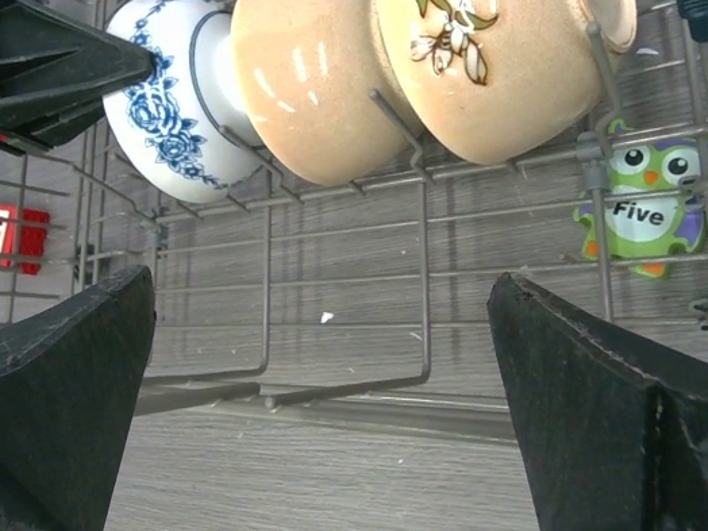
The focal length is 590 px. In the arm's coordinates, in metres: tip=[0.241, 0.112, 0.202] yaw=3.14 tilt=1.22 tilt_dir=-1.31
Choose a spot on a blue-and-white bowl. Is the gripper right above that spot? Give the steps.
Blue-and-white bowl: pixel (169, 111)
Spot straight below the gripper: (536, 327)
Gap right in the image ≈ -0.129 m
Gap up in the image ≈ 0.103 m
Image right, in the arm's axes = (cos(yaw), sin(yaw)) = (cos(3.14), sin(3.14)) = (-1.000, 0.002)
Image up, in the arm's axes = (-sin(yaw), cos(yaw)) = (-0.002, -1.000)
Move = gap right × image right + gap up × image up = -0.129 × (-1.000, 0.002) + 0.103 × (-0.002, -1.000) = (0.129, -0.103) m
Target = tip + move = (0.241, 0.112) + (0.129, -0.103) = (0.370, 0.009) m
Distance to move = √(0.129² + (-0.103)²) = 0.165 m
Lined up (within 0.02 m)? 0.165 ≥ 0.02, so no
